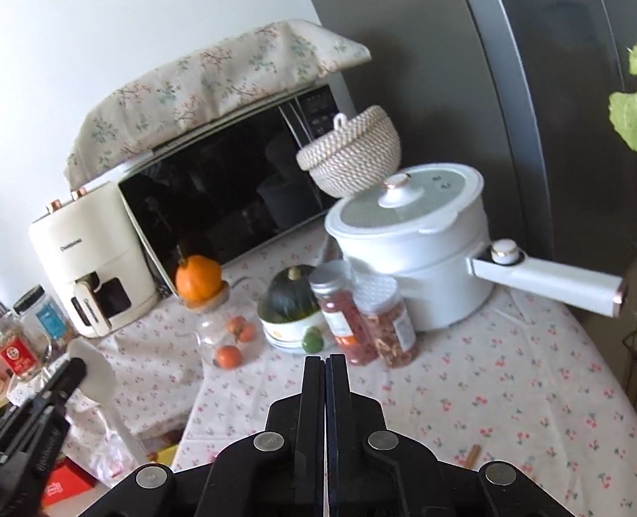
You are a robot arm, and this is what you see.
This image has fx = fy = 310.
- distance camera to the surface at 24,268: 814 mm.
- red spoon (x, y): No red spoon in view.
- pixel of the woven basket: 353,152
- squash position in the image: 293,313
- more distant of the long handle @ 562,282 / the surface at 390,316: The surface at 390,316.
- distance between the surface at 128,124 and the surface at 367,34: 579 mm.
